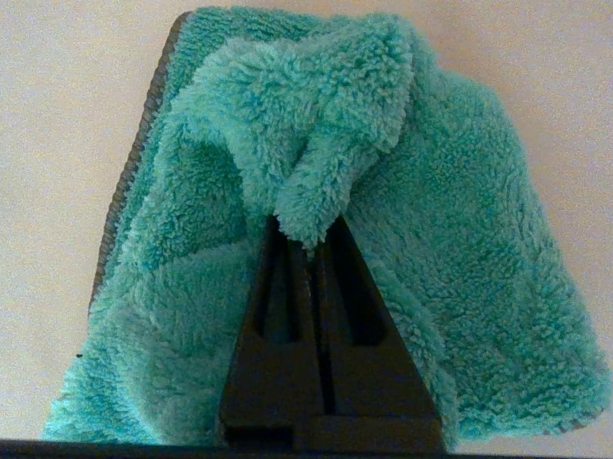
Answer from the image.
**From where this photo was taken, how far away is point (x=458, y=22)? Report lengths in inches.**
5.7

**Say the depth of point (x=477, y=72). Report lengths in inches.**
5.6

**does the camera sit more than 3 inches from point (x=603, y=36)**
yep

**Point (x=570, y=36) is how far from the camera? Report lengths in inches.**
5.6

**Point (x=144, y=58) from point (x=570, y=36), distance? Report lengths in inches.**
5.7

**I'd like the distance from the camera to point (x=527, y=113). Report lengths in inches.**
5.6

